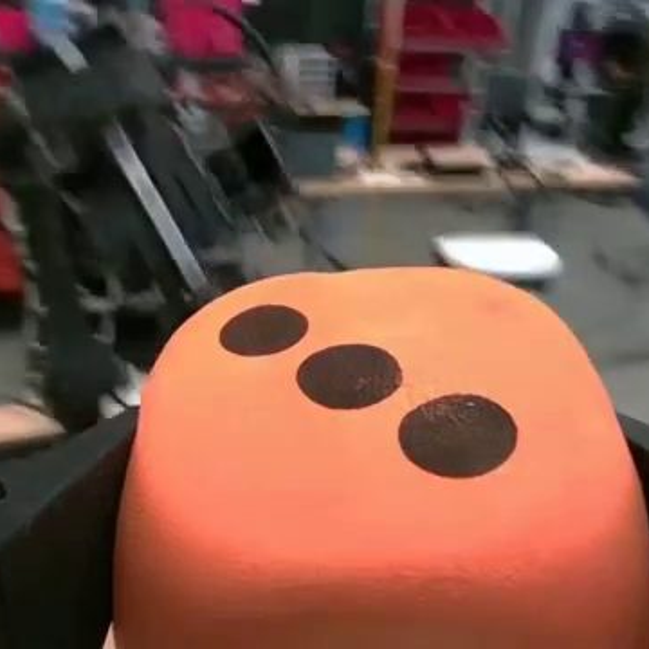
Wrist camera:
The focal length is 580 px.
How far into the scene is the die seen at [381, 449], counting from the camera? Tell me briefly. Depth: 75mm.
